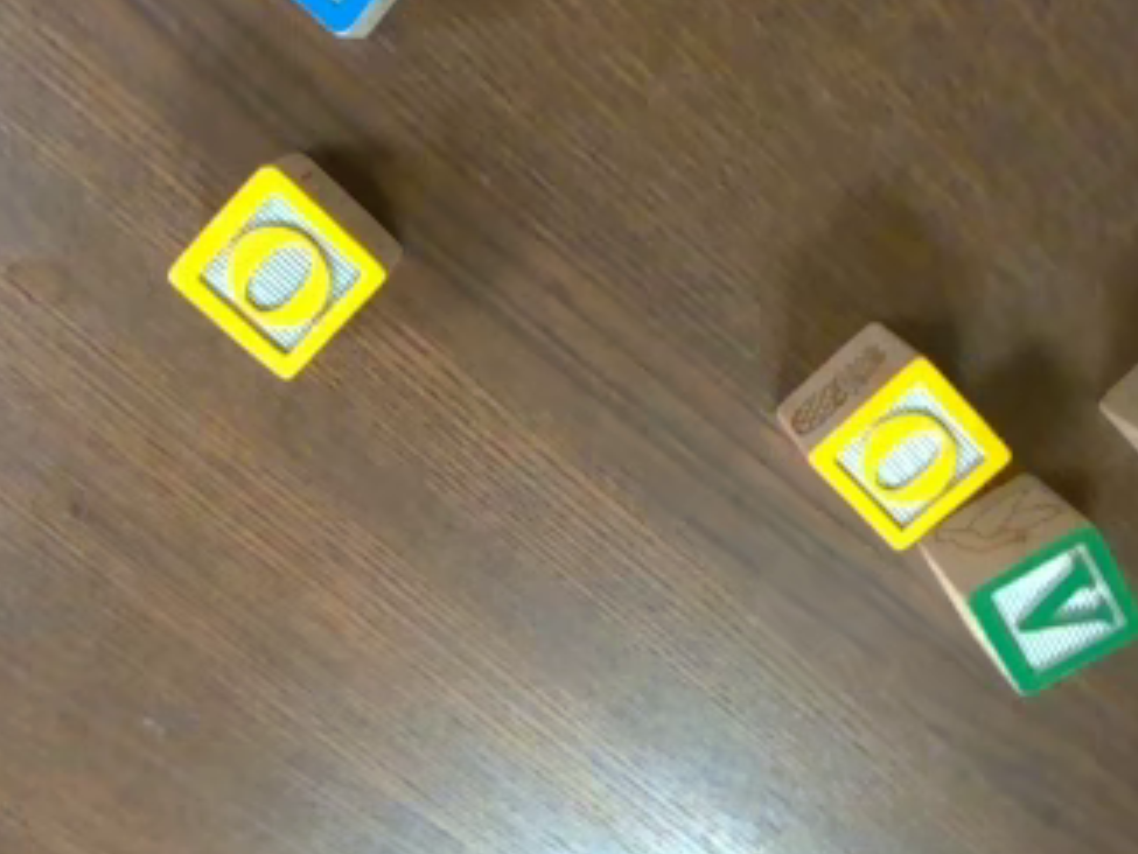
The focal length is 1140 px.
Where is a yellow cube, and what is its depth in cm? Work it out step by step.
Location: (281, 267)
Endpoints: (224, 332), (346, 196)
Size in the image = sqrt((346 - 224)^2 + (332 - 196)^2) = 183 px
Actual size ≈ 3.5 cm
Distance = focal length * actual size / size in the image = 1140 * 3.5 / 183 = 21.8 cm
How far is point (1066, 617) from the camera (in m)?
0.237
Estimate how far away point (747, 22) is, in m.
0.228
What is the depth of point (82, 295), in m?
0.244
